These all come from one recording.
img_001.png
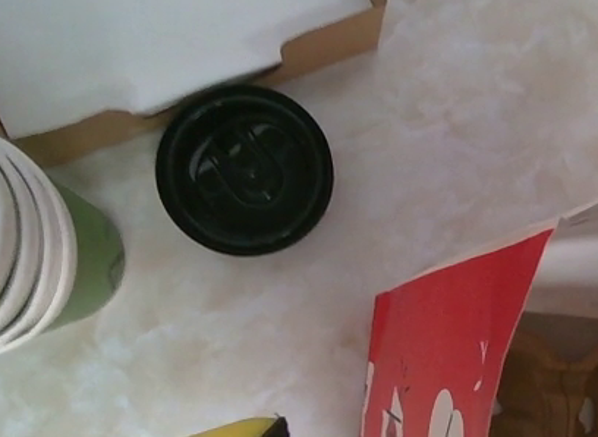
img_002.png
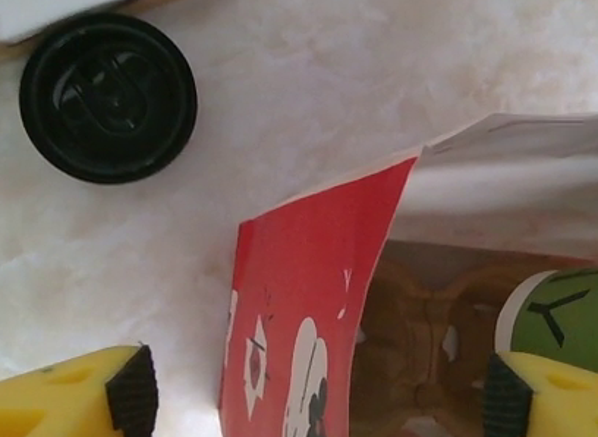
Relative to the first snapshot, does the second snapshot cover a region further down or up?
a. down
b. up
a
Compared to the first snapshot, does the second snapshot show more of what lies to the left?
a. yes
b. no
b
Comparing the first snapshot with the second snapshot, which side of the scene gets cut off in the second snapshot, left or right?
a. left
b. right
a
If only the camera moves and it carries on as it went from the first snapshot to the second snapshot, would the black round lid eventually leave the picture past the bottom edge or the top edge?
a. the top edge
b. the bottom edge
a
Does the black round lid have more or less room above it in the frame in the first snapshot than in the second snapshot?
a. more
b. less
a
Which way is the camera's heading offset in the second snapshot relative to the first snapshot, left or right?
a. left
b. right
b
